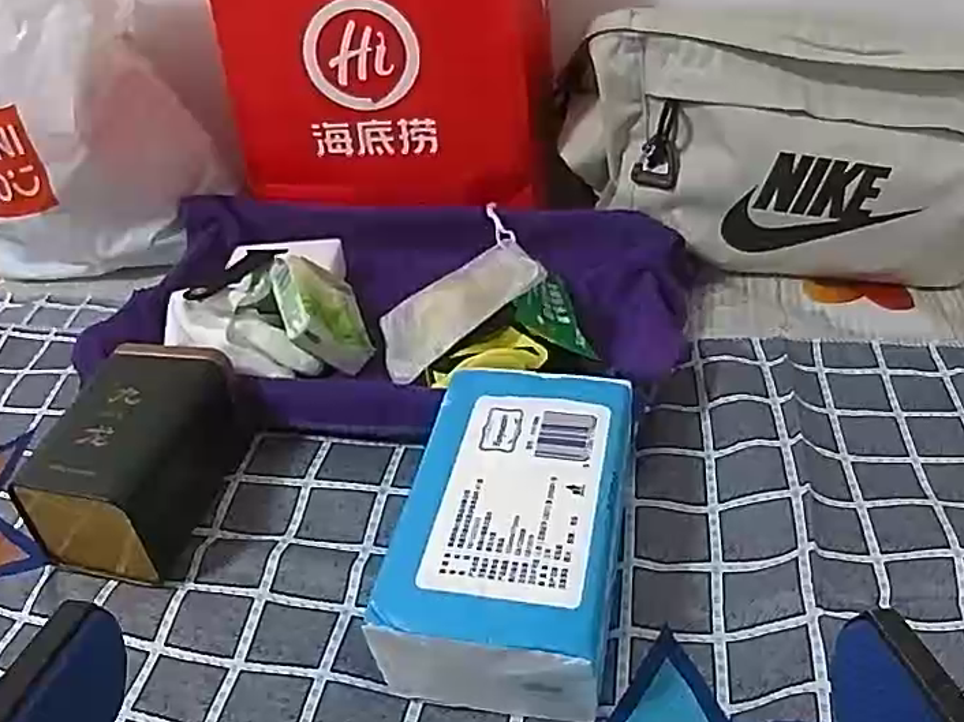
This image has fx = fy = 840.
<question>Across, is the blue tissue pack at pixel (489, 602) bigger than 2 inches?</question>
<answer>Yes.</answer>
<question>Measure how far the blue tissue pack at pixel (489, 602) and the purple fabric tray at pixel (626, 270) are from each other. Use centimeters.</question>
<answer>Roughly 29.1 centimeters in a straight line.</answer>
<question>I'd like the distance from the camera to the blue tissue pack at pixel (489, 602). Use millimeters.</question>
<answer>307 millimeters from the camera.</answer>
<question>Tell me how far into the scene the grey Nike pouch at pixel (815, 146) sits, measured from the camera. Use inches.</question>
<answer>20.3 inches.</answer>
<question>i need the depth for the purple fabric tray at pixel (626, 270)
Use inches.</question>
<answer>21.2 inches.</answer>
